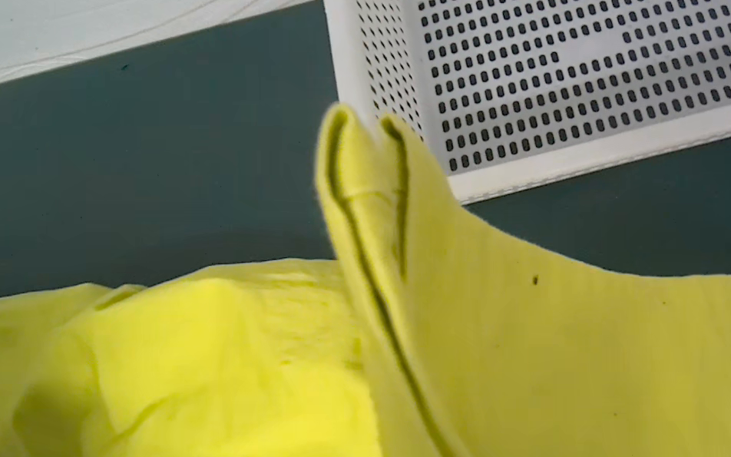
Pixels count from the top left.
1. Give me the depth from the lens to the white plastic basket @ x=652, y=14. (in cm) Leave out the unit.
40.4
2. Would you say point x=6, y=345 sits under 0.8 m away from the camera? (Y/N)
Y
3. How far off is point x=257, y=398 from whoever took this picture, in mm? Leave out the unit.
336
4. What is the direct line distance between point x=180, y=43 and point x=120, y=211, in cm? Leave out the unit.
16.0
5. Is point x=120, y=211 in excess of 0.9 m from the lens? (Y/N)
N
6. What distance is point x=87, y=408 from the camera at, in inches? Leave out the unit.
14.6
